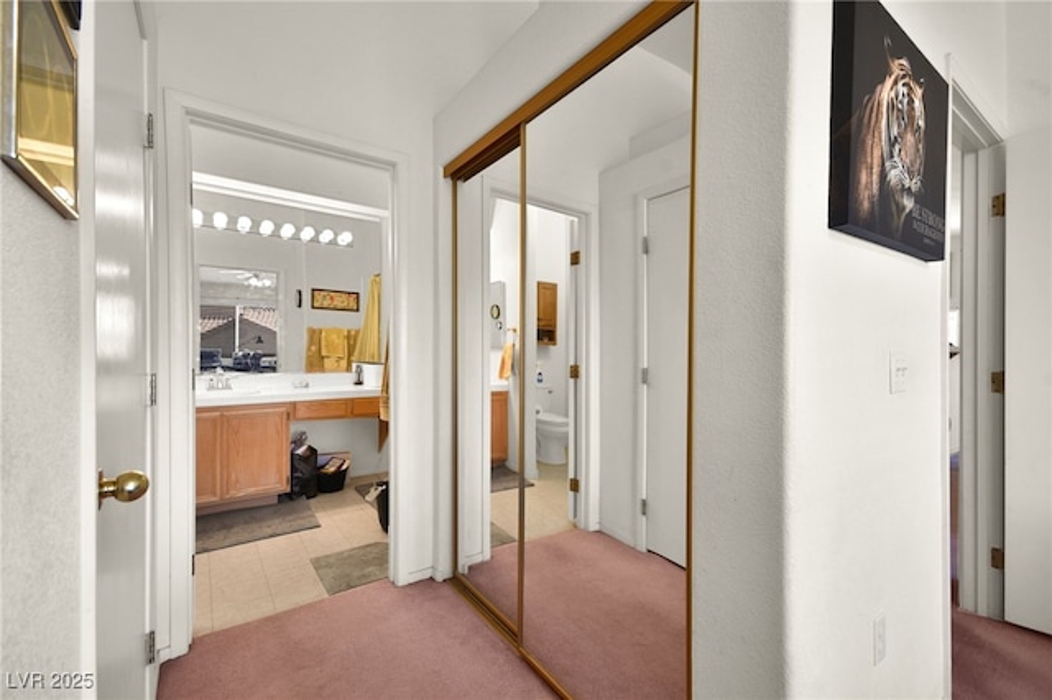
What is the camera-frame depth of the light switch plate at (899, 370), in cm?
128.6
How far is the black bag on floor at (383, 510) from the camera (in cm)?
288.1
